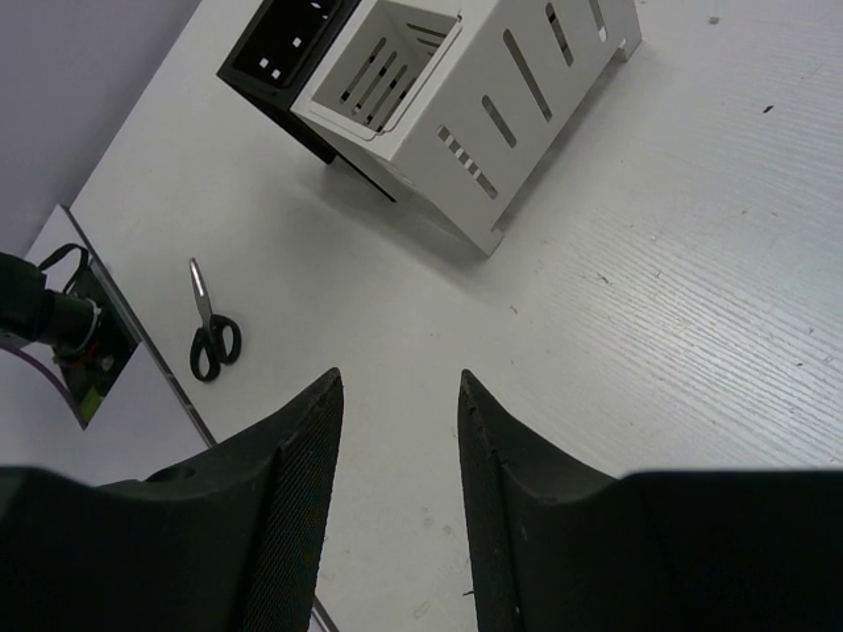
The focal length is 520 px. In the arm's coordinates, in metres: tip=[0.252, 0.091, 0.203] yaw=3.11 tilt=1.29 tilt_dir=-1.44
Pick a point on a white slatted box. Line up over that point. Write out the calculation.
White slatted box: at (445, 98)
Spot straight below the gripper: (572, 452)
Error right in the picture ≈ -0.017 m
Error up in the picture ≈ 0.171 m
Picture right, in the arm's axes = (cos(yaw), sin(yaw)) = (cos(3.11), sin(3.11)) = (-1.000, 0.032)
Picture up, in the arm's axes = (-sin(yaw), cos(yaw)) = (-0.032, -1.000)
Move = error right × picture right + error up × picture up = -0.017 × (-1.000, 0.032) + 0.171 × (-0.032, -1.000) = (0.012, -0.172) m
Goal = tip + move = (0.252, 0.091) + (0.012, -0.172) = (0.264, -0.081) m
Length of the move = √(0.012² + (-0.172)²) = 0.172 m
Lined up before the move (within 0.02 m)? 0.172 ≥ 0.02, so no
